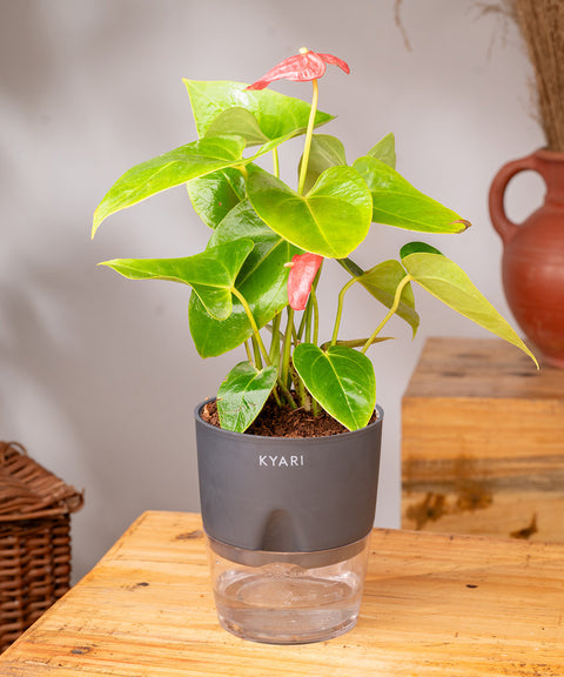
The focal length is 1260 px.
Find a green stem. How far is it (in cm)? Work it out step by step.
Pixel: (308, 139)
Endpoints: (300, 194), (316, 80)
Size in pixels = √((316 − 300)² + (194 − 80)²) = 115 px
True size ≈ 6.8 cm
Depth = focal length × true size ÷ size in pixels = 1260 × 6.8 ÷ 115 = 74.5 cm
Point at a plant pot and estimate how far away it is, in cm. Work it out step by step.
Pixel: (287, 528)
Endpoints: (287, 438), (289, 643)
Size in pixels = √((289 − 287)² + (643 − 438)²) = 205 px
True size ≈ 12.3 cm
Depth = focal length × true size ÷ size in pixels = 1260 × 12.3 ÷ 205 = 75.6 cm
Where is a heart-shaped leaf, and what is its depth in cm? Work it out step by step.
Pixel: (248, 282)
Endpoints: (215, 355), (267, 226)
Size in pixels = √((267 − 215)² + (355 − 226)²) = 139 px
True size ≈ 8.4 cm
Depth = focal length × true size ÷ size in pixels = 1260 × 8.4 ÷ 139 = 76.1 cm
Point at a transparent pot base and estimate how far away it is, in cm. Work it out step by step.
Pixel: (288, 592)
Endpoints: (214, 592), (361, 591)
Size in pixels = √((361 − 214)² + (592 − 591)²) = 147 px
True size ≈ 9.0 cm
Depth = focal length × true size ÷ size in pixels = 1260 × 9.0 ÷ 147 = 77.1 cm
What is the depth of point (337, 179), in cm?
70.2
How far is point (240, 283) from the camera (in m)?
0.761
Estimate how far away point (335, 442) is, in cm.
74.5
